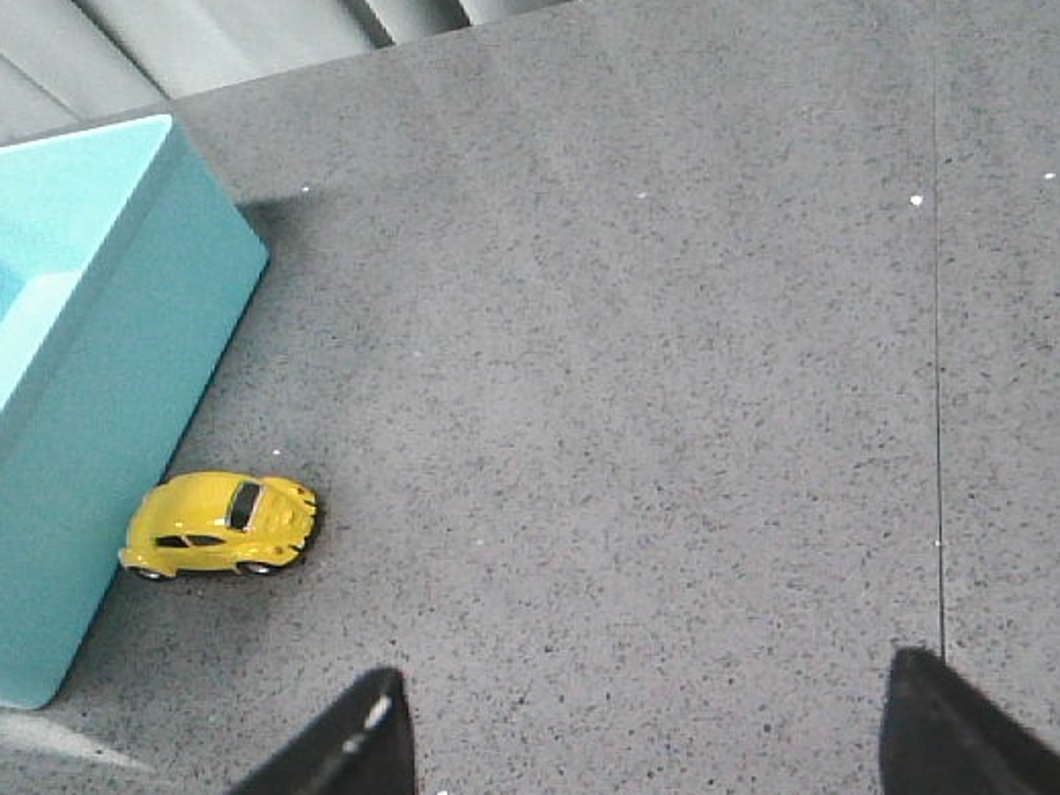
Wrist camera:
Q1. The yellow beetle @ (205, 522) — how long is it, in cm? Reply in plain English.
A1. My estimate is 9.3 cm.

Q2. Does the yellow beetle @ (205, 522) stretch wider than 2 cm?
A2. Yes.

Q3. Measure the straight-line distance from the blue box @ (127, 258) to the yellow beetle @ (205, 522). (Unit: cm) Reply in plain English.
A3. I get 15.9 cm.

